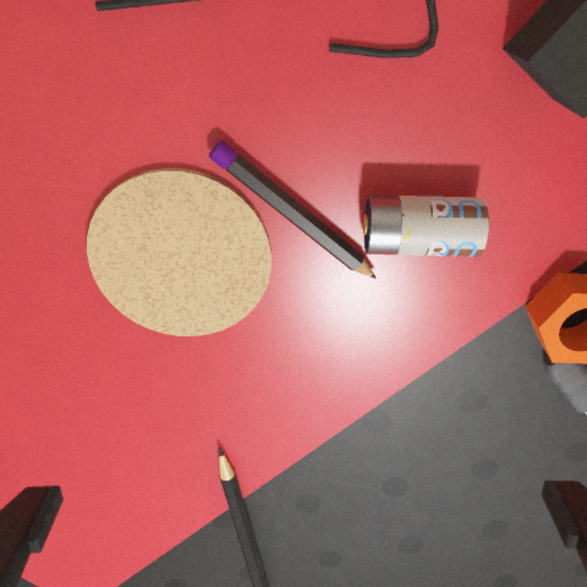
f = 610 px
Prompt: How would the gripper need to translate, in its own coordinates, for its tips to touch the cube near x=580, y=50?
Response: 9.9 cm to the right, 7.0 cm up and 13.7 cm forward

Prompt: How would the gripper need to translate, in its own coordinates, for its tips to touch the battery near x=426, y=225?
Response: 5.4 cm to the right, 0.0 cm up and 14.6 cm forward

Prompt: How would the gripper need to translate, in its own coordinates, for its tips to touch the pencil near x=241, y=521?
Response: 3.4 cm to the left, 20.0 cm down and 16.7 cm forward

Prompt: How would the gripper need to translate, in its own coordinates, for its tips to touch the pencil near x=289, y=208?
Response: 0.4 cm to the left, 0.2 cm up and 16.2 cm forward

